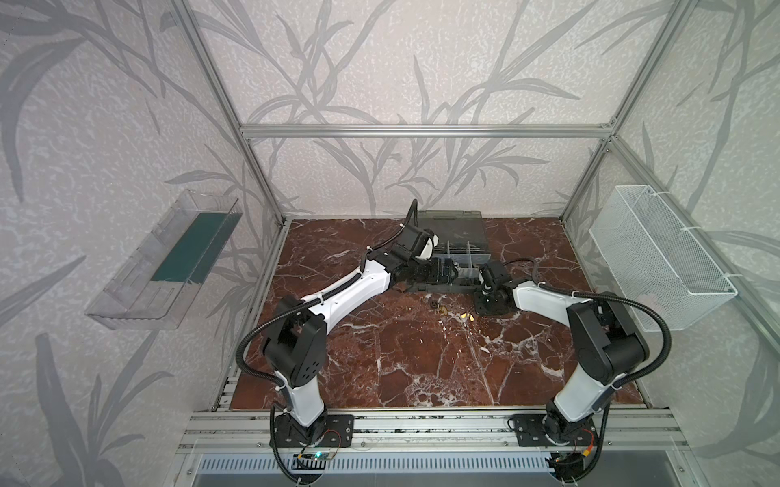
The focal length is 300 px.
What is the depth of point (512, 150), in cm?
105.6
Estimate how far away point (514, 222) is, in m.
1.238
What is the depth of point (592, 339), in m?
0.482
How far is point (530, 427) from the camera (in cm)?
75.3
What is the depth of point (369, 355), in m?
0.879
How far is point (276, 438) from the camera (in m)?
0.717
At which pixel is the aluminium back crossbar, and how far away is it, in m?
(598, 131), 0.966 m
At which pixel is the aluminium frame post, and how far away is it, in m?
(583, 181), 1.116 m
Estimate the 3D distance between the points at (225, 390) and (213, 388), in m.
0.054
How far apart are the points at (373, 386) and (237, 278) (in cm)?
57.8
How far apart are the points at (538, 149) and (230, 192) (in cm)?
104.9
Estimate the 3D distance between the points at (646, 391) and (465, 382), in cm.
52.9
